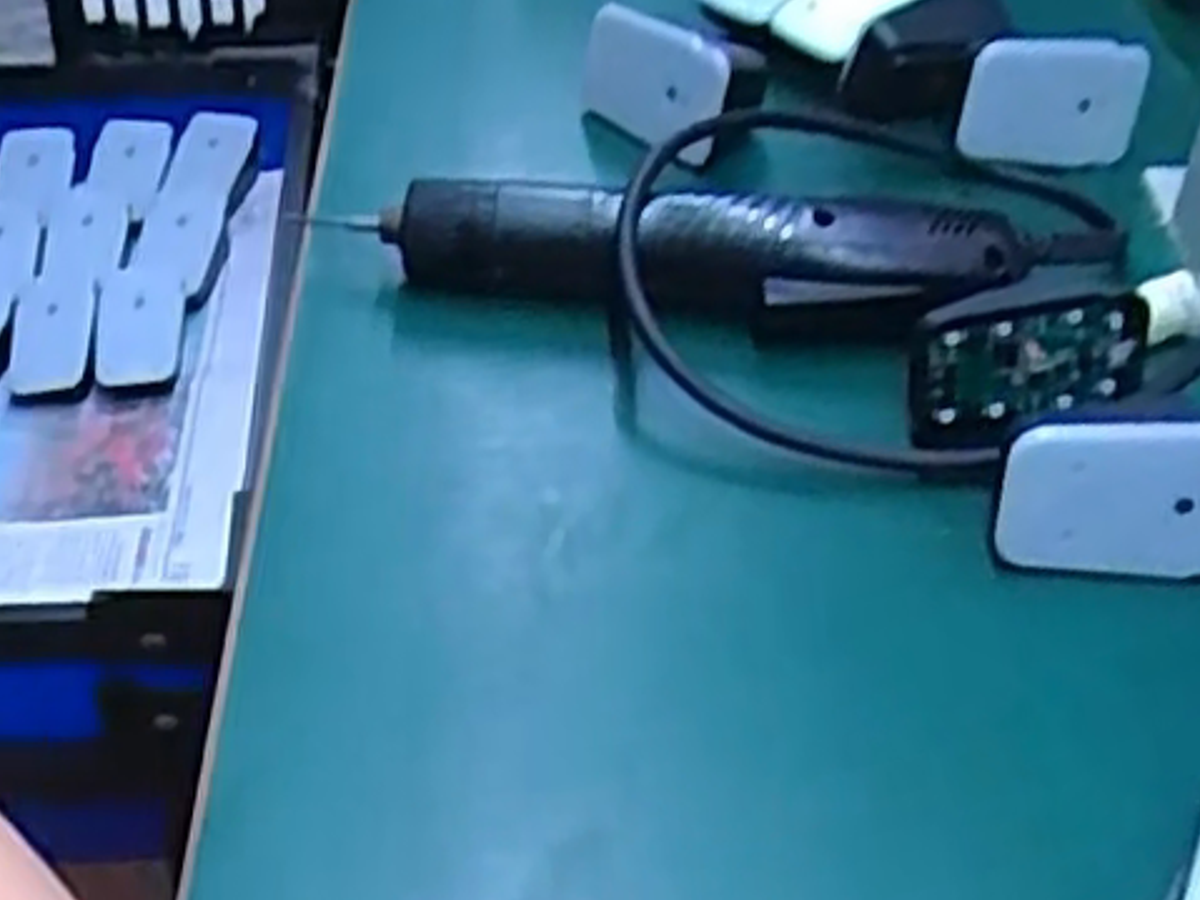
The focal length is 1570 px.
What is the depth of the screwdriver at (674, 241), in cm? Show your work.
Edges: (340, 223), (1032, 260)
Physical size across the line of sight: about 22.4 cm
Size in the image = sqrt((1032 - 340)^2 + (260 - 223)^2) = 693 px
Depth = focal length * physical size / size in the image = 1570 * 22.4 / 693 = 50.7 cm
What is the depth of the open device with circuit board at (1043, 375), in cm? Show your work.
Edges: (907, 393), (1147, 350)
Physical size across the line of sight: about 7.2 cm
Size in the image = sqrt((1147 - 907)^2 + (393 - 350)^2) = 244 px
Depth = focal length * physical size / size in the image = 1570 * 7.2 / 244 = 46.3 cm
